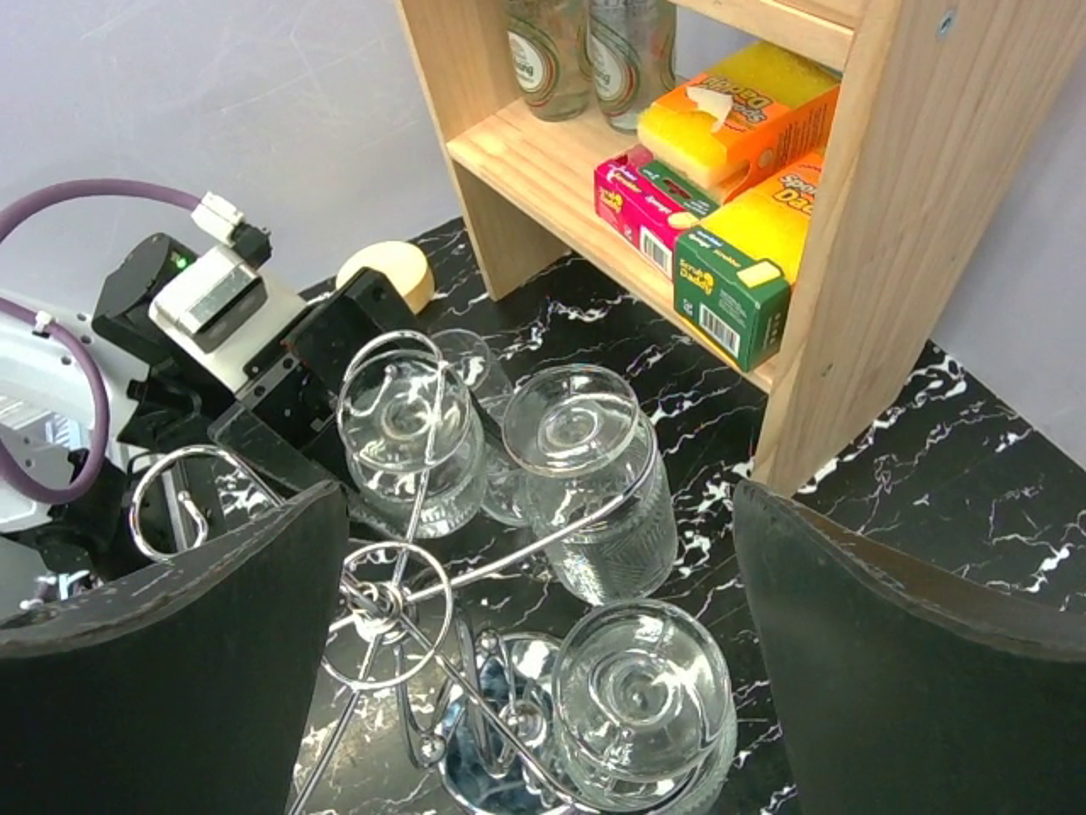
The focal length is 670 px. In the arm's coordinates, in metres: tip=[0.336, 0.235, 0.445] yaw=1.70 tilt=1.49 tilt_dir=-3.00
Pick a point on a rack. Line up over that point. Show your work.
Rack: pixel (952, 84)
Where the gripper would land: (574, 611)
Error right in the picture ≈ 0.168 m
Error up in the picture ≈ 0.202 m
Picture right, in the arm's axes = (cos(yaw), sin(yaw)) = (cos(1.70), sin(1.70)) = (-0.129, 0.992)
Picture up, in the arm's axes = (-sin(yaw), cos(yaw)) = (-0.992, -0.129)
Move = error right × picture right + error up × picture up = 0.168 × (-0.129, 0.992) + 0.202 × (-0.992, -0.129) = (-0.222, 0.141) m
Target = tip + move = (0.336, 0.235) + (-0.222, 0.141) = (0.114, 0.376) m
Distance to move = √((-0.222)² + 0.141²) = 0.263 m
Lined up before moving (within 0.02 m)? 0.263 ≥ 0.02, so no
